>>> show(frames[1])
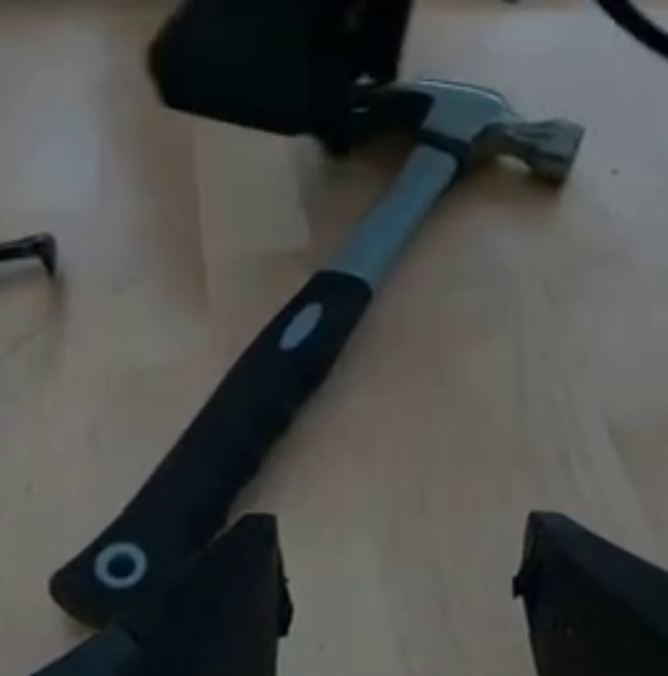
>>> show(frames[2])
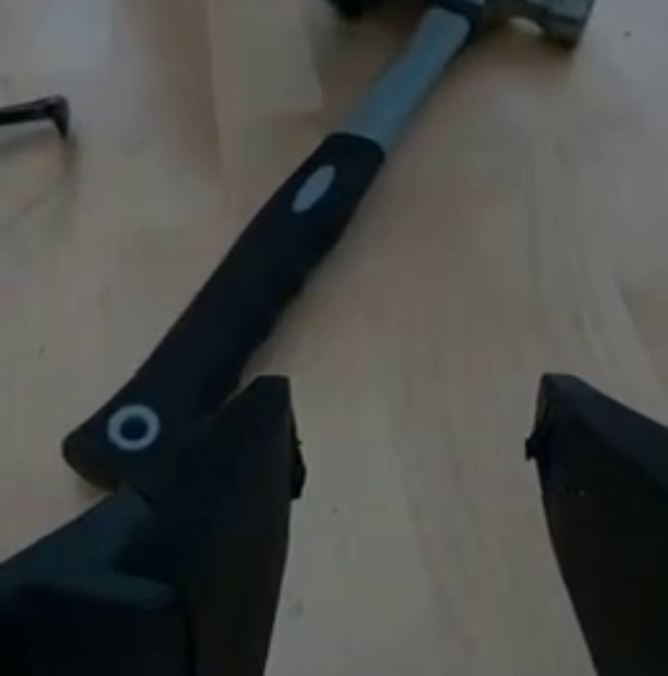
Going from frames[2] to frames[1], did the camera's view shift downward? no
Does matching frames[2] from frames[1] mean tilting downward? yes
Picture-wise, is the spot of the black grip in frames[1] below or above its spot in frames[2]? below
